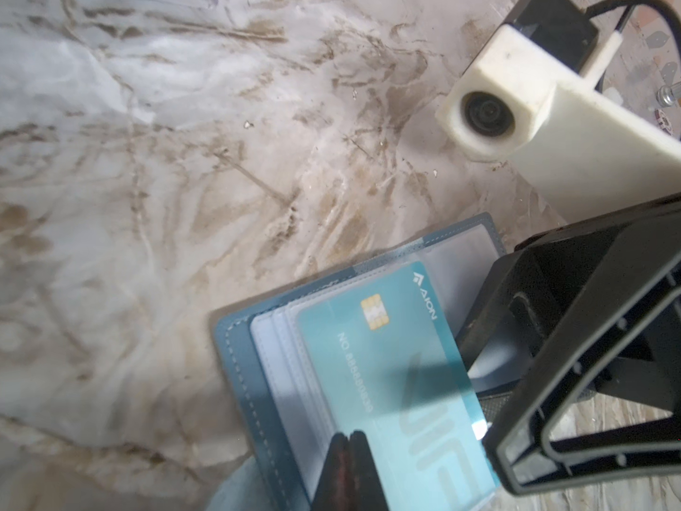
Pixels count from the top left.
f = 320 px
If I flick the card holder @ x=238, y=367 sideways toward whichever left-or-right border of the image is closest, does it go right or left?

Left.

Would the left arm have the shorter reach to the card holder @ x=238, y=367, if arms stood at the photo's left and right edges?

Yes.

